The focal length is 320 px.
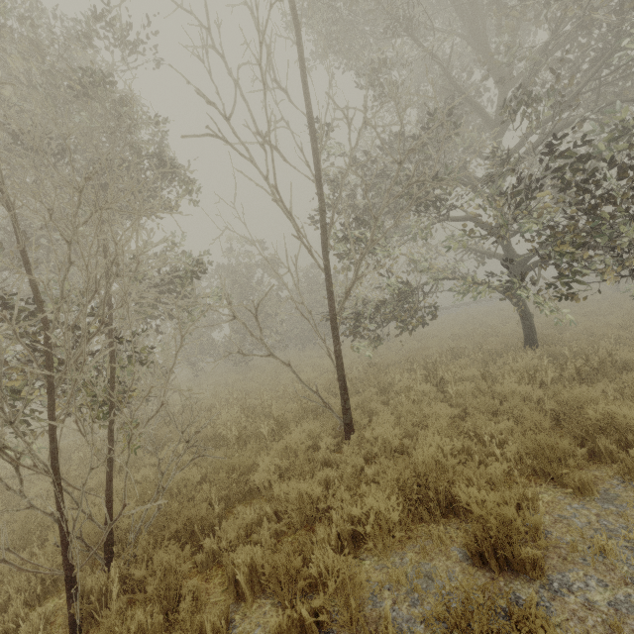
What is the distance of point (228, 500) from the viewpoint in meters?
5.29

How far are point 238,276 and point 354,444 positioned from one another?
12.6 meters

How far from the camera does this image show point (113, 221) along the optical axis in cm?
698

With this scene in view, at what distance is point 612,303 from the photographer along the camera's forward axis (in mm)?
15938

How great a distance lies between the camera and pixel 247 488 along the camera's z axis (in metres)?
5.33

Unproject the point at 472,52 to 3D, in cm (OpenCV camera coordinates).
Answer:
(578, -984, 1181)

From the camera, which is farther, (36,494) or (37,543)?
(36,494)

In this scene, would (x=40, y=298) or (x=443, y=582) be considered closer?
(x=443, y=582)

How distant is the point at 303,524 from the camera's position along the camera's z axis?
442 cm

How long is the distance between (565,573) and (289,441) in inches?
161

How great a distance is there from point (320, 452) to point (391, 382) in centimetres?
394

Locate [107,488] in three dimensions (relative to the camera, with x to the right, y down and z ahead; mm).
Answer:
(-2775, 2277, 4199)

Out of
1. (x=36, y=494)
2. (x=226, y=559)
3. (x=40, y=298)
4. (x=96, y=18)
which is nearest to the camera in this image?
(x=226, y=559)

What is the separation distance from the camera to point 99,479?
649 centimetres

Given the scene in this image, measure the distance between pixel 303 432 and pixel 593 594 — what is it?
16.4 ft

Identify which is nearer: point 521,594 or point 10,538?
point 521,594

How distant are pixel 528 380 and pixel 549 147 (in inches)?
187

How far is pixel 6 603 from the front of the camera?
152 inches

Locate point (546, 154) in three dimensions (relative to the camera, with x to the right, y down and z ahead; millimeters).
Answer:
(3914, -2781, 5410)

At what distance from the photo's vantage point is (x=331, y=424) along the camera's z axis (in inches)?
281

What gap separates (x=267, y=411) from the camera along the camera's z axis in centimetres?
898

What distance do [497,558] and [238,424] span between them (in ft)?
19.0

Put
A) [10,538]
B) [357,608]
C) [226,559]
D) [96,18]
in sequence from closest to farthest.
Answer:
1. [357,608]
2. [226,559]
3. [10,538]
4. [96,18]
